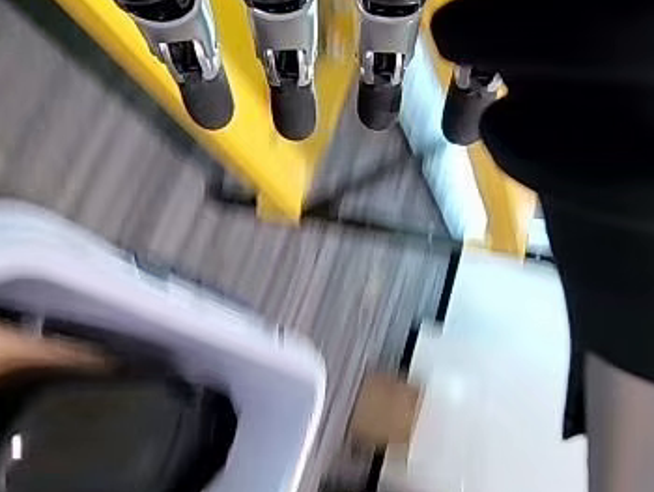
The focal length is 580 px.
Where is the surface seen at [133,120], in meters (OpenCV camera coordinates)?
(-0.325, -0.211, 0.987)

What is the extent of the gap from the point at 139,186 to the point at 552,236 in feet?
3.32

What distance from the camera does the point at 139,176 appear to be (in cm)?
101.1

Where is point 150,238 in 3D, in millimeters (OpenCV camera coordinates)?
(-316, -13, 1045)

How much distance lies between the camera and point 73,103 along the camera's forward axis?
0.90m

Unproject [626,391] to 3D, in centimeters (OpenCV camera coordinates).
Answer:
(3.7, 1.8, 7.2)

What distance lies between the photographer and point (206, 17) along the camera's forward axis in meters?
0.14

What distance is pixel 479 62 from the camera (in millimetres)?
65

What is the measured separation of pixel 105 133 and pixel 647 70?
0.99 metres

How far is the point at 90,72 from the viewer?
91.7cm

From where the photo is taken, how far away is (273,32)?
0.488ft

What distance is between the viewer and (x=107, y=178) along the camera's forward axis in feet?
3.16

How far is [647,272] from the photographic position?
0.06 metres

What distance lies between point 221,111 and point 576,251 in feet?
0.45

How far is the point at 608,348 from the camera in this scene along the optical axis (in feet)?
0.23
